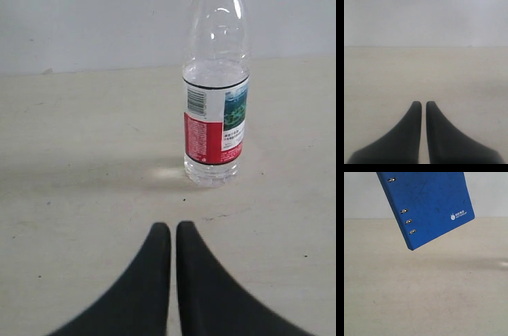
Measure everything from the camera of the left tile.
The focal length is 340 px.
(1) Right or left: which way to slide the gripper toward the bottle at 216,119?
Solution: right
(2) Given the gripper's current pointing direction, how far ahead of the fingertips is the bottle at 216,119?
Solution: 217 millimeters
